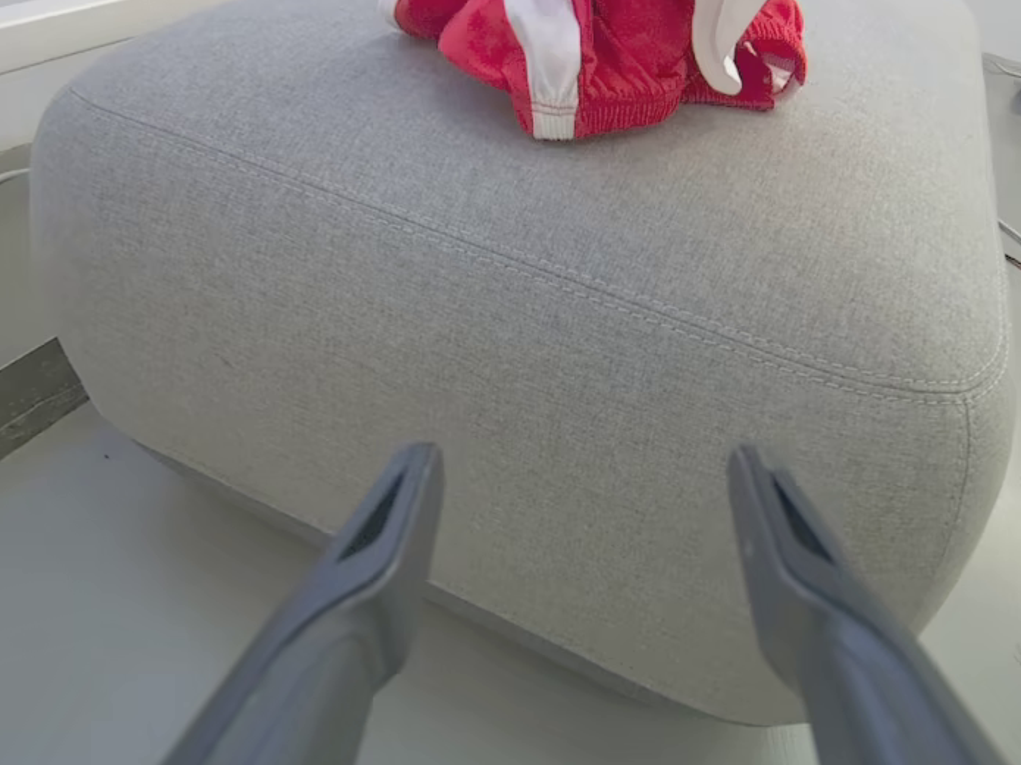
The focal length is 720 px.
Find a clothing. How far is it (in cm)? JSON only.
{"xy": [616, 19], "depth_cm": 30.2}
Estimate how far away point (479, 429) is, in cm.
32.3
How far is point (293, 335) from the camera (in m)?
0.34
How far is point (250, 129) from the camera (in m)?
0.33
